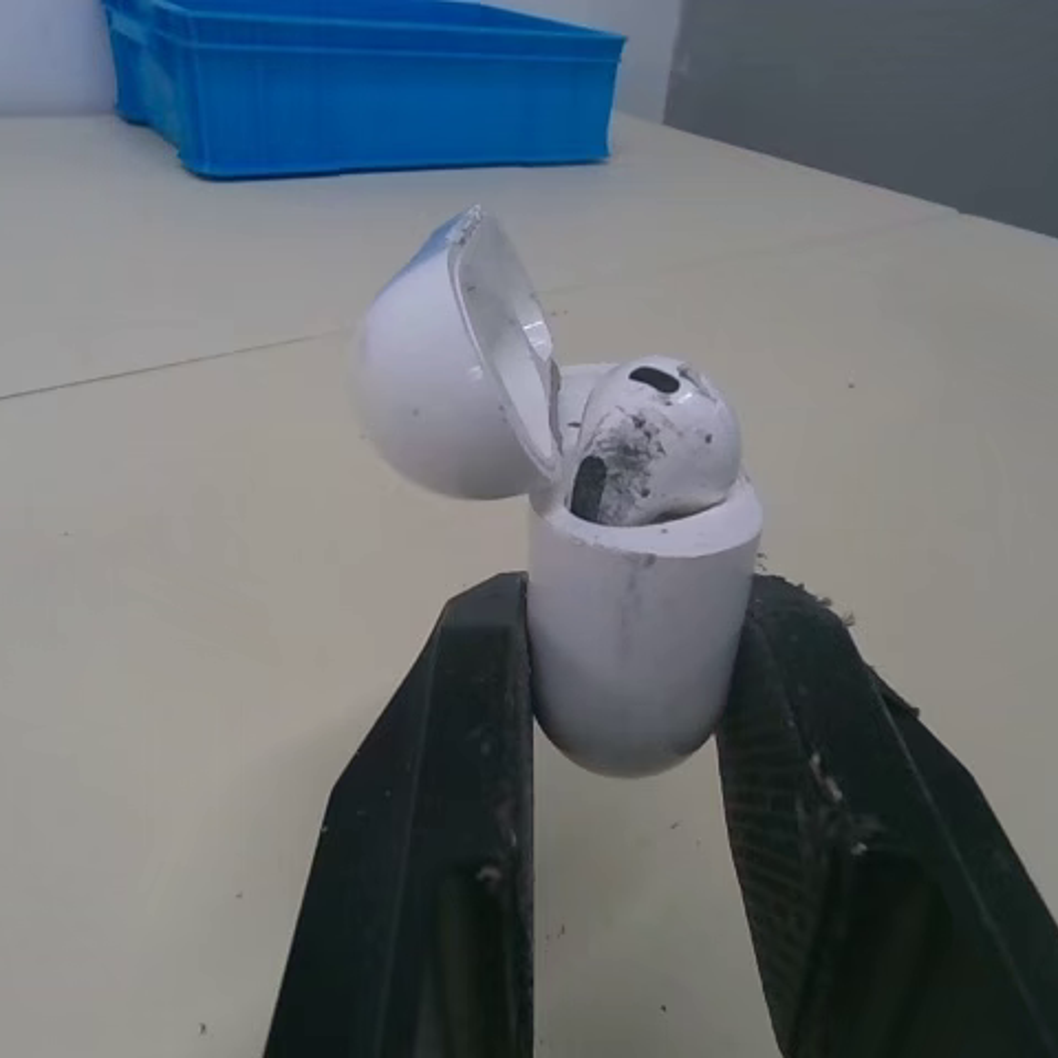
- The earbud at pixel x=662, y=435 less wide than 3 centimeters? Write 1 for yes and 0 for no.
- 1
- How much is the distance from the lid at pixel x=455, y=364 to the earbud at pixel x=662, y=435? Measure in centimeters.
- 1.7 centimeters
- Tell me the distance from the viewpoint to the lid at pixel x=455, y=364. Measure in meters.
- 0.066 meters
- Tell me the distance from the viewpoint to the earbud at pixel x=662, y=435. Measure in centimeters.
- 7.0 centimeters
